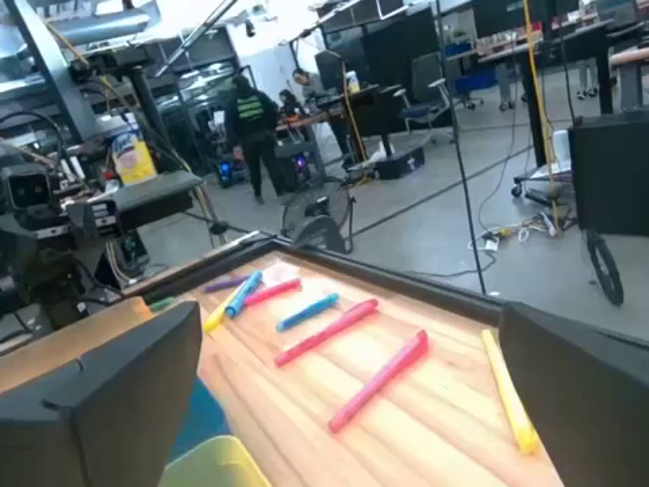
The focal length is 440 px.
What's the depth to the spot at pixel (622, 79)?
2260 millimeters
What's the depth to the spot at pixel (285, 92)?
5155 millimeters
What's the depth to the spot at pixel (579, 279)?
1953 millimeters
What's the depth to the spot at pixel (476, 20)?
2853 millimeters
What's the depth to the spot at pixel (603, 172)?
2178 millimeters
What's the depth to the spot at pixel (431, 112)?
4966 millimeters
